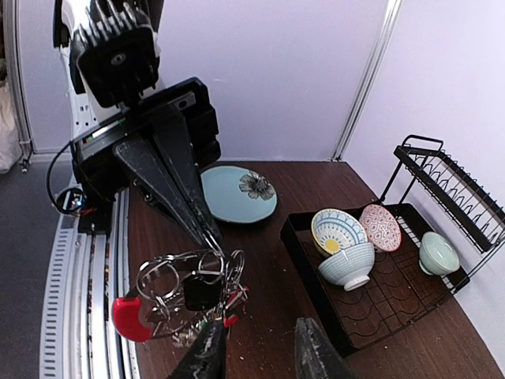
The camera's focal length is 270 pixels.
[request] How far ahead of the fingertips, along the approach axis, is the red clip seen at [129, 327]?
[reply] 2.4 cm
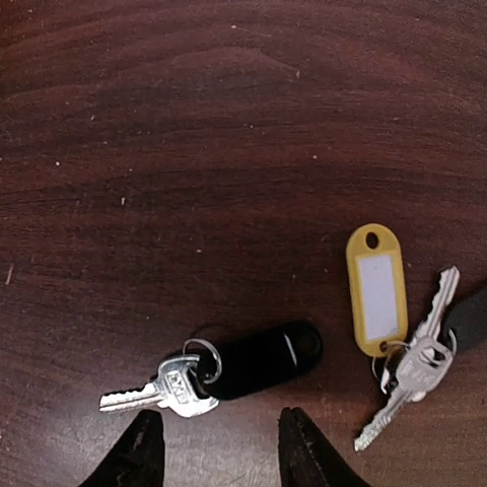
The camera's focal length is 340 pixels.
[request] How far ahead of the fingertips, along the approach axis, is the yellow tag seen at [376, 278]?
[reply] 3.7 cm
